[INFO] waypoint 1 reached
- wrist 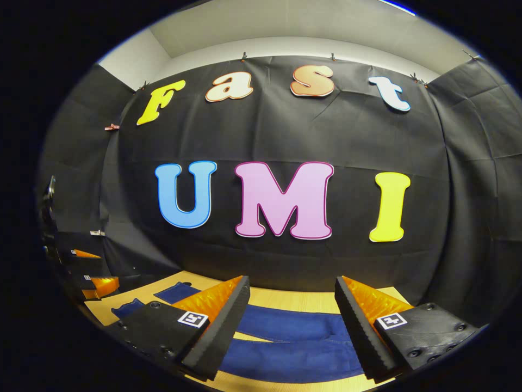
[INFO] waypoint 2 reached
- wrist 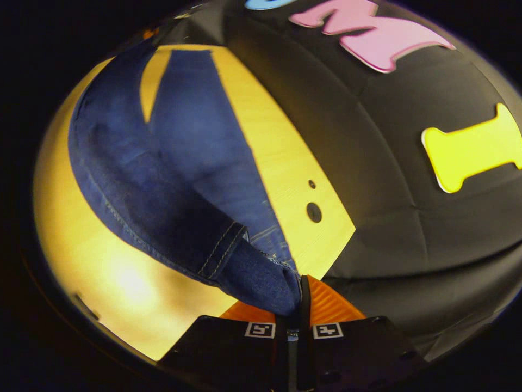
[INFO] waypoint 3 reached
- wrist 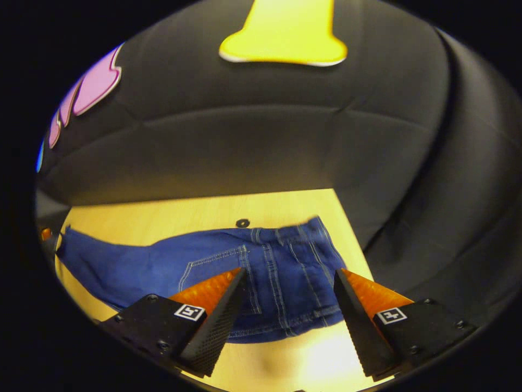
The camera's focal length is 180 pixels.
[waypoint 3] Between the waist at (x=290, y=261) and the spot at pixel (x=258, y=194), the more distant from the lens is the spot at pixel (x=258, y=194).
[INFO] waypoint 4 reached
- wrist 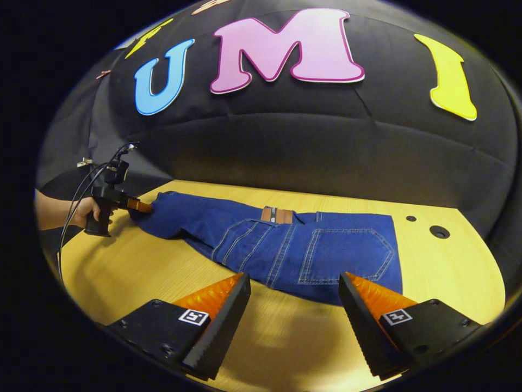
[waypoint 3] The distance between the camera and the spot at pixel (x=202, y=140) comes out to 24.8 cm.
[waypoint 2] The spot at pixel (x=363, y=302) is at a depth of 37.7 cm.
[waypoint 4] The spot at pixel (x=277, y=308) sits 17.7 cm from the camera.
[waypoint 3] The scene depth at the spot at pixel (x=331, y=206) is 33.5 cm.
